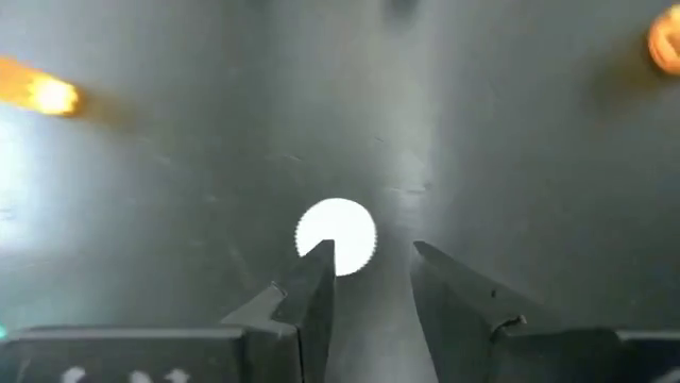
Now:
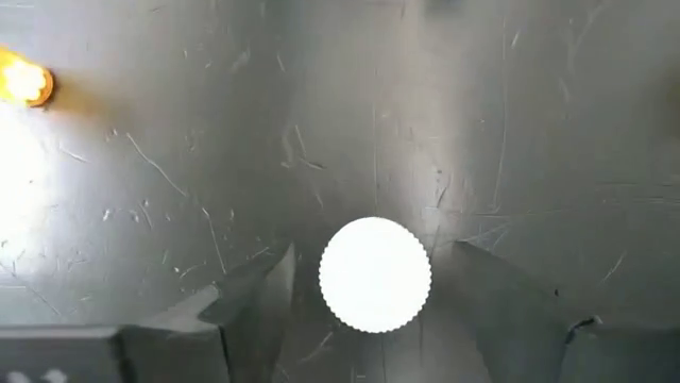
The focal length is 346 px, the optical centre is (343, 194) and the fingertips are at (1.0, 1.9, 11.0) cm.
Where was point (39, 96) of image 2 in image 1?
[73, 108]
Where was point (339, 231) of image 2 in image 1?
[312, 208]
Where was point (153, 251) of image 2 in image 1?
[163, 232]
